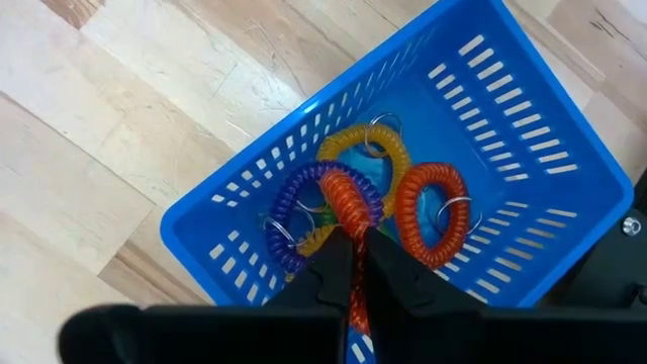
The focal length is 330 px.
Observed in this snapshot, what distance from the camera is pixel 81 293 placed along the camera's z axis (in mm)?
154

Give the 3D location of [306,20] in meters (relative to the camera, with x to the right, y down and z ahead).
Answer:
(-0.009, -0.086, 0.174)

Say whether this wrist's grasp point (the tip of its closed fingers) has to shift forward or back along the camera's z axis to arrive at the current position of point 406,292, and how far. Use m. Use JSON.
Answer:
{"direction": "back", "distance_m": 0.046}

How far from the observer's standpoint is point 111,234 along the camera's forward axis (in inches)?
6.17

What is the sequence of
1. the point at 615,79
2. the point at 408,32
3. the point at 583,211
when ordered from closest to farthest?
the point at 408,32
the point at 583,211
the point at 615,79

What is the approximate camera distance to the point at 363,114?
0.569ft

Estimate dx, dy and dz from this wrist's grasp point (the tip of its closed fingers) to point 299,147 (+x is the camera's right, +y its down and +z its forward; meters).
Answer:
(-0.022, -0.035, 0.038)

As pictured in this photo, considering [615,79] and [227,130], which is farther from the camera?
[615,79]

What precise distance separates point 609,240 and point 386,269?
0.554 feet

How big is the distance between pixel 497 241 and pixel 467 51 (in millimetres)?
92

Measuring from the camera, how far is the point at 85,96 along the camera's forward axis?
0.514ft

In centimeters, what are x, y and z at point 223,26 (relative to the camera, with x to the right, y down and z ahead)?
(-5.1, -8.0, 16.7)

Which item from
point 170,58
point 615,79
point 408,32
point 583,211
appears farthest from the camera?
point 615,79

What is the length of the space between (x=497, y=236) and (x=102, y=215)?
194 mm

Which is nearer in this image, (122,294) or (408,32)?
(408,32)

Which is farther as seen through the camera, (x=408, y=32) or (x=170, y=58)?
(x=170, y=58)

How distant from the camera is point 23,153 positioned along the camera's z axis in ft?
0.50

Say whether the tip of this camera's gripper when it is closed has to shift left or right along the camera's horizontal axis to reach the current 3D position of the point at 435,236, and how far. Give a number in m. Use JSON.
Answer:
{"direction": "right", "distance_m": 0.048}

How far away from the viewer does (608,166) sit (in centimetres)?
13.2

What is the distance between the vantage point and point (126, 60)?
0.525 ft

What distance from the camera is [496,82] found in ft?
0.48

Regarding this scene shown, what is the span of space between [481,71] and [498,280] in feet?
0.31

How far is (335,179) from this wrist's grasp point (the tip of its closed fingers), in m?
0.03

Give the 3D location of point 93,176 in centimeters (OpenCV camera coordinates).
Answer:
(-11.1, -0.3, 15.6)

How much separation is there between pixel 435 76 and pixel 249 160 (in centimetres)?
11.4

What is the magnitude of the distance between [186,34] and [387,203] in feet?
0.43

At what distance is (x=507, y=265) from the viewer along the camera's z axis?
0.472 feet
